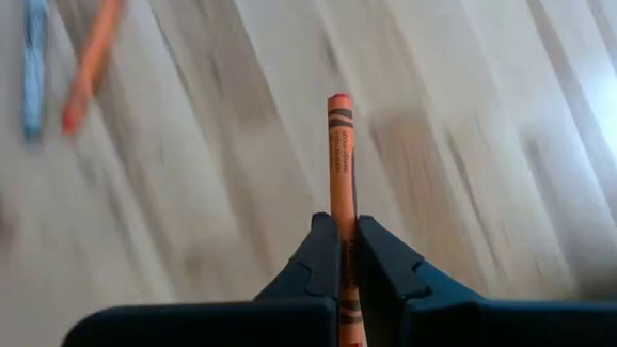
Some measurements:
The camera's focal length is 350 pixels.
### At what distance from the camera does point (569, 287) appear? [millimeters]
212

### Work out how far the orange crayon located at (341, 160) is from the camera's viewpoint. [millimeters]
102

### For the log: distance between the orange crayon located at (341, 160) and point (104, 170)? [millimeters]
140

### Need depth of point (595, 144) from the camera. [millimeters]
220

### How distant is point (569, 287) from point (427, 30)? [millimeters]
184

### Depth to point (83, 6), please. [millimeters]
185

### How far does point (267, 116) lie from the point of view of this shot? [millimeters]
194

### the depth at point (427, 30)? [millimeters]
210

